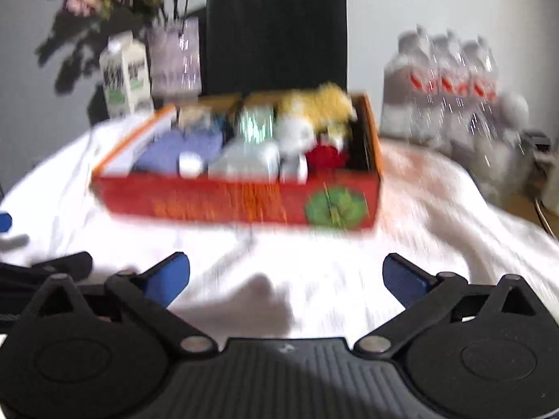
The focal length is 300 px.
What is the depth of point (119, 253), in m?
0.276
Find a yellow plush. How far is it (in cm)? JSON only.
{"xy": [315, 102], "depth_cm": 38.4}
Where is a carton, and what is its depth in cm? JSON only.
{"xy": [124, 75], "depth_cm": 47.8}
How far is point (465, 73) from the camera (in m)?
0.468
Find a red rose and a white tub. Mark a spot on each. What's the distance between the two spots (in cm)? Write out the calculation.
Red rose: at (324, 157), depth ~ 31.6 cm
White tub: at (245, 158), depth ~ 30.1 cm
Difference across the image ~ 8.1 cm
Depth difference = 31.6 - 30.1 = 1.5 cm
Distance = sqrt(difference across the image**2 + depth difference**2) = sqrt(8.1**2 + 1.5**2) = 8.2 cm
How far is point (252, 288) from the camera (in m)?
0.235
